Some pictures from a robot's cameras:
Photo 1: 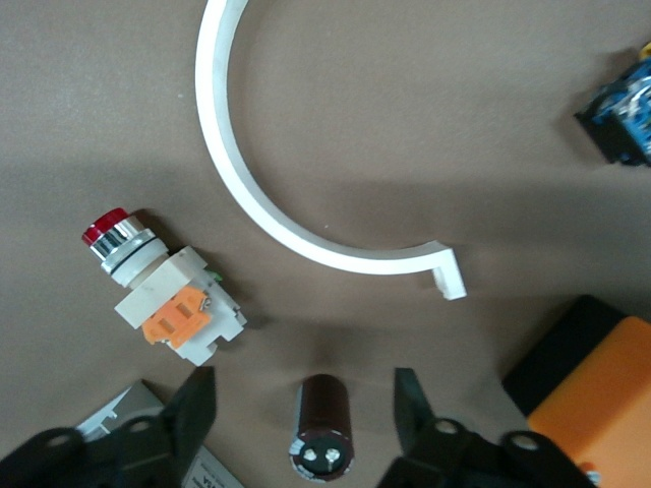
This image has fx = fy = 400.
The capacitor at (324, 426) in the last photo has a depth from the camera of 18.0 cm.
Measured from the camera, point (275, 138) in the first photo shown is 19.1 cm away.
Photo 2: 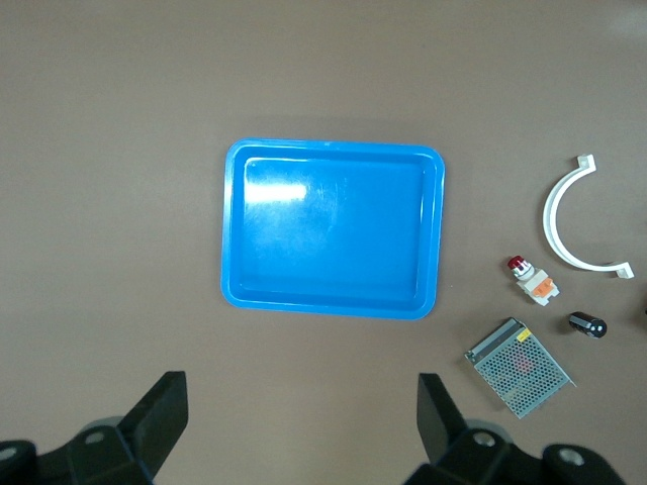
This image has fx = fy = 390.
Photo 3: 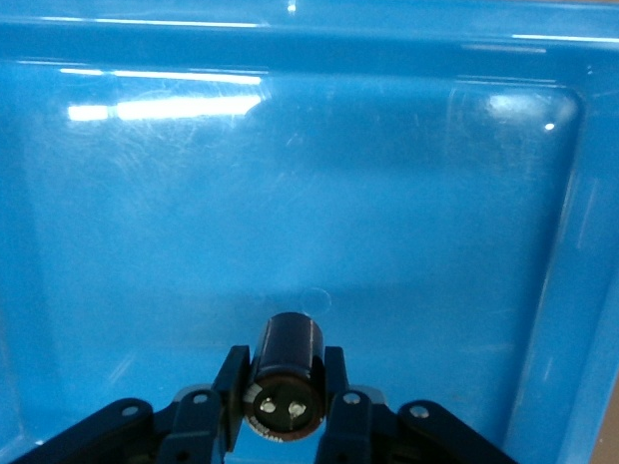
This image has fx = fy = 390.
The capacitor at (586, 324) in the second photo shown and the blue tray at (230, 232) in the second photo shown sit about 55.4 cm from each other.
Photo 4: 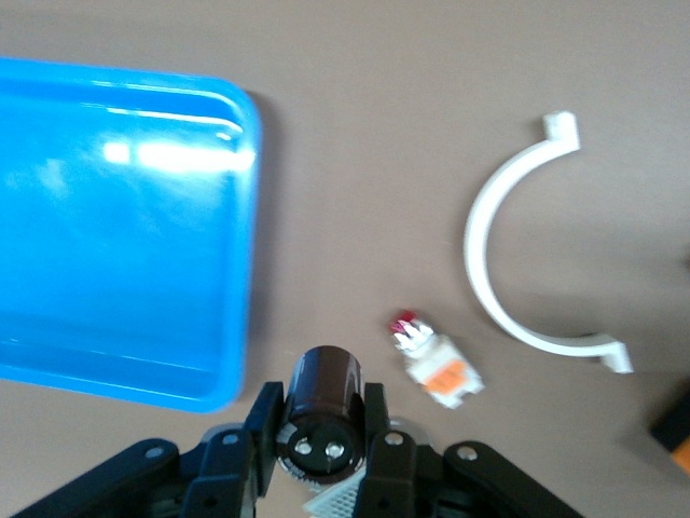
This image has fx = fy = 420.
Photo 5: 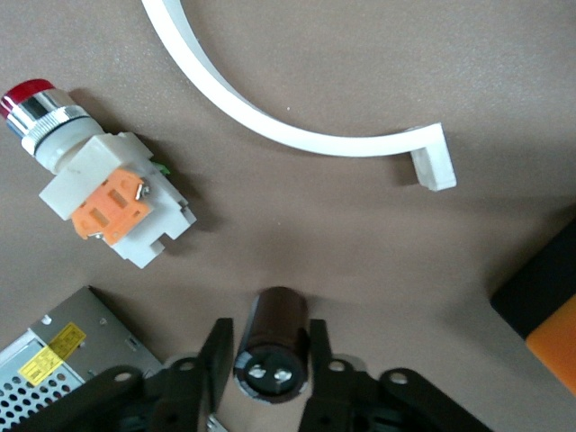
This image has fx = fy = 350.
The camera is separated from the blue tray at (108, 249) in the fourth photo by 36.0 cm.
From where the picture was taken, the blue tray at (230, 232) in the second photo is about 61.9 cm away.
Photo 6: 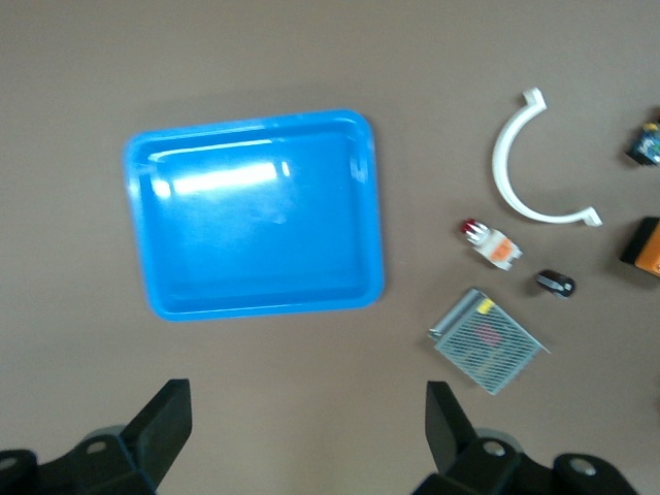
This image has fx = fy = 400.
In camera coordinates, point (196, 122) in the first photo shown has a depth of 19.0 cm.
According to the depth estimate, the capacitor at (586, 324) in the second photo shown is 57.4 cm from the camera.
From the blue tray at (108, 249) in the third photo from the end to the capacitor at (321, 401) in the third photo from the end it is 30.7 cm.
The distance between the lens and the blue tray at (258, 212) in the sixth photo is 56.7 cm.
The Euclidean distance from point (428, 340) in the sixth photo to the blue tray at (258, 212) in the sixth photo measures 31.0 cm.
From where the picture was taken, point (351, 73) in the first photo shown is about 18.5 cm away.
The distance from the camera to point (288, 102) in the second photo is 62.1 cm.
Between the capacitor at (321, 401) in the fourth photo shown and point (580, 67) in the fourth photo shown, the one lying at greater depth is point (580, 67) in the fourth photo shown.
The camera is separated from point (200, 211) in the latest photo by 57.0 cm.
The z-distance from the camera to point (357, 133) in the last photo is 51.8 cm.
